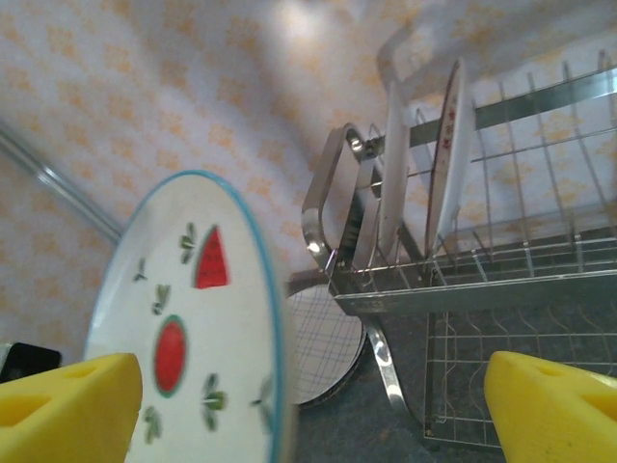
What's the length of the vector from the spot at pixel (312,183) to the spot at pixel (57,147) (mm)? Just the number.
661
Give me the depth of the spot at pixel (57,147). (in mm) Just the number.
769
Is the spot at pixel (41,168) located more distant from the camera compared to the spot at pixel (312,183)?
Yes.
